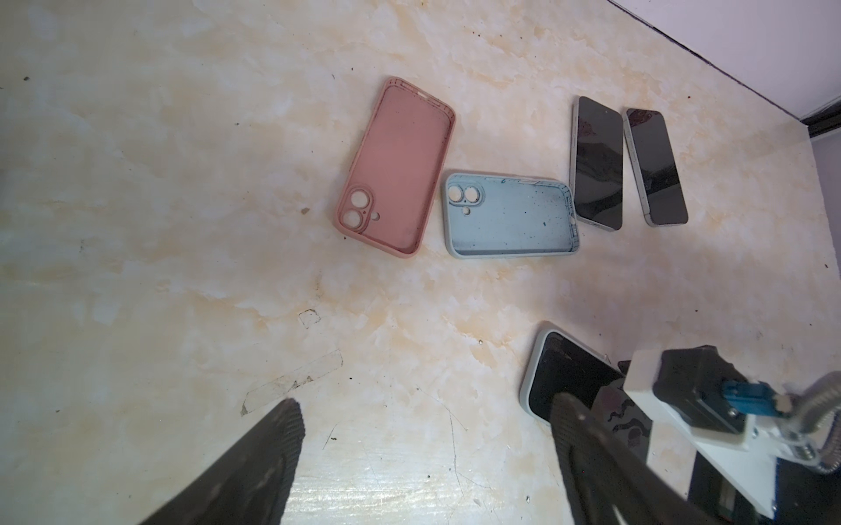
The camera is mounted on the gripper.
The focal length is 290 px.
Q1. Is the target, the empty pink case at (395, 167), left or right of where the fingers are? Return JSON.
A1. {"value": "left"}

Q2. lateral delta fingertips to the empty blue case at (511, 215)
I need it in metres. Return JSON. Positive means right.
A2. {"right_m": 0.089}

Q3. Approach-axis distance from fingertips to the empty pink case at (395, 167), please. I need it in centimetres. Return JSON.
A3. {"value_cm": 20.3}

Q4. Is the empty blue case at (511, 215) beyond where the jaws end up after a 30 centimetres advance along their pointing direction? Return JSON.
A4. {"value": false}

